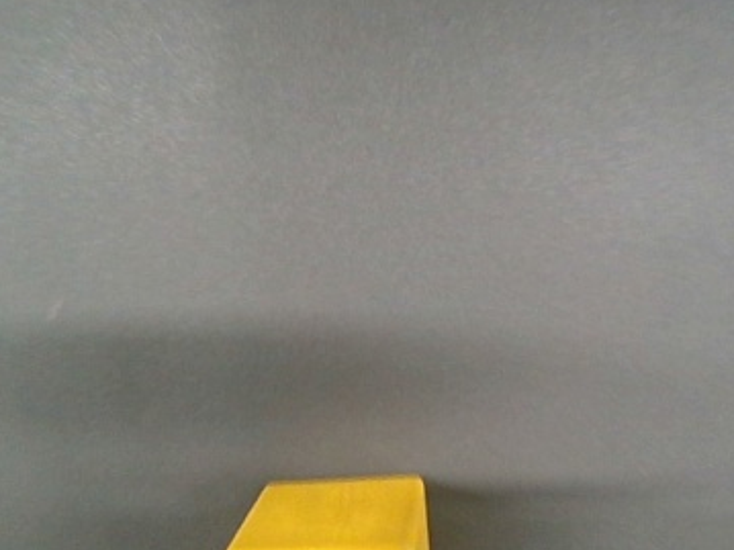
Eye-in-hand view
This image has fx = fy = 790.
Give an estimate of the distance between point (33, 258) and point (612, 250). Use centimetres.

17.0 centimetres.

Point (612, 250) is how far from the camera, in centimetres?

22.6 centimetres.

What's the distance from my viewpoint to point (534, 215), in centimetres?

22.7 centimetres.

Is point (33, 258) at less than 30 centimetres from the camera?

Yes.

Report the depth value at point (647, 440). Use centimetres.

23.0 centimetres.

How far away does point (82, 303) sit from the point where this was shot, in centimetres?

24.2 centimetres.

